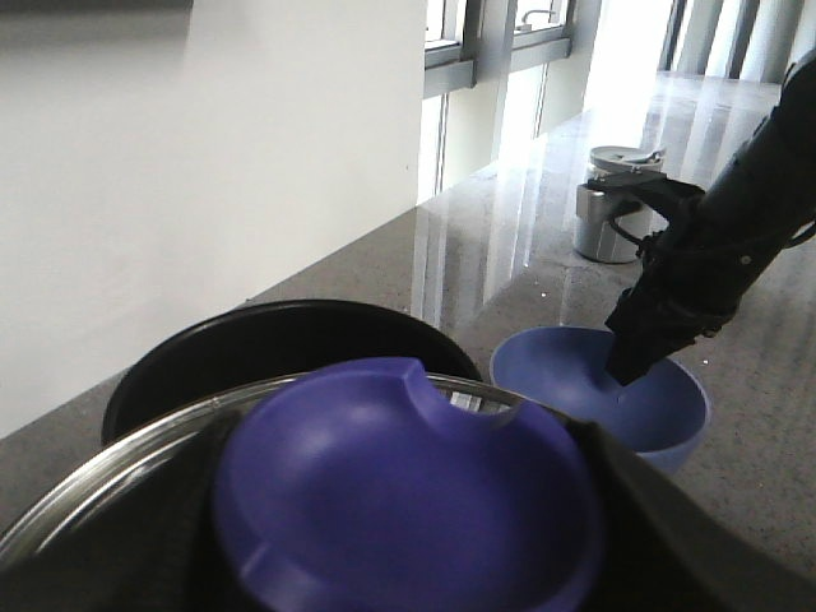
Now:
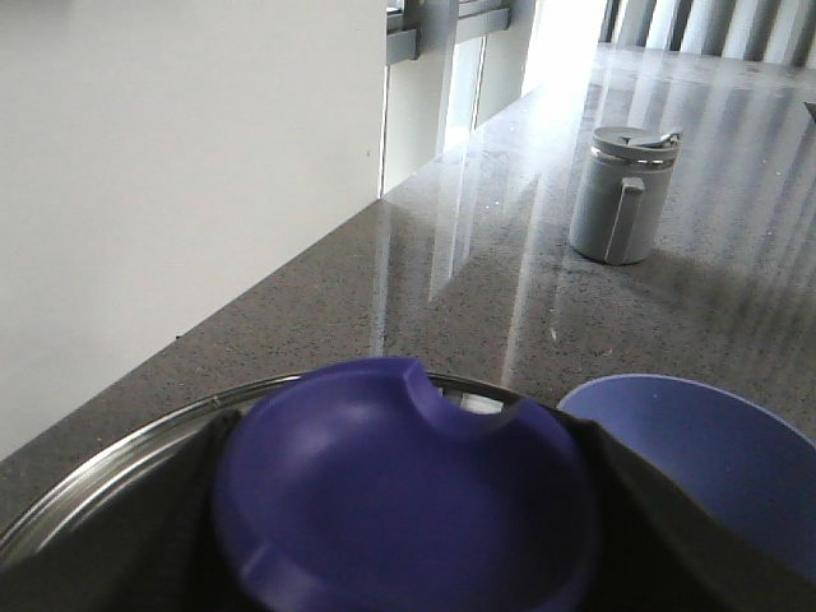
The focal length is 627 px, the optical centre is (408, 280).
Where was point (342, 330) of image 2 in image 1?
[370, 301]
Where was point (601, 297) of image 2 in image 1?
[588, 288]
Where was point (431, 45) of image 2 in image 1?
[486, 74]
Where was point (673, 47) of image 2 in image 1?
[733, 75]
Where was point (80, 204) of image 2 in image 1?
[186, 194]
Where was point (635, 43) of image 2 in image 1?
[694, 72]
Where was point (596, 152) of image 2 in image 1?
[592, 167]
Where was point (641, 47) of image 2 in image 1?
[701, 75]
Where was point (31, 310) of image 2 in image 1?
[151, 264]
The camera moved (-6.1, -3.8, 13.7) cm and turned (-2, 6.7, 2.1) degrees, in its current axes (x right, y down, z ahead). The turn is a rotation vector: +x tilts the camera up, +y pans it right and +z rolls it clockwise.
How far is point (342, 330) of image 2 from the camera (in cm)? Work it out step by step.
In image 1: (370, 301)
Lens distortion: small
With the camera's turn undone = (370, 301) rotated by (2, -6.7, -2.1) degrees = (296, 282)
Parallax in y = 282 − 330 = -48 px
Pixels from centre = 282 − 280 = 2 px
Depth = (focal length × move down − pixels from centre × move ahead) ÷ parallax = (627 × (-3.8) − 2 × 13.7) ÷ (-48) = (-2382.6 − 27.4) ÷ (-48) = -2410 ÷ (-48) = 50.2 cm
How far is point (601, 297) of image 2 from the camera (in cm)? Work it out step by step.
In image 1: (588, 288)
Lens distortion: small
With the camera's turn undone = (588, 288) rotated by (2, -6.7, -2.1) degrees = (511, 261)
Parallax in x = 511 − 601 = -90 px
Pixels from centre = 511 − 408 = 103 px
Depth = (focal length × move right − pixels from centre × move ahead) ÷ parallax = (627 × (-6.1) − 103 × 13.7) ÷ (-90) = (-3824.7 − 1411.1) ÷ (-90) = -5235.8 ÷ (-90) = 58.2 cm
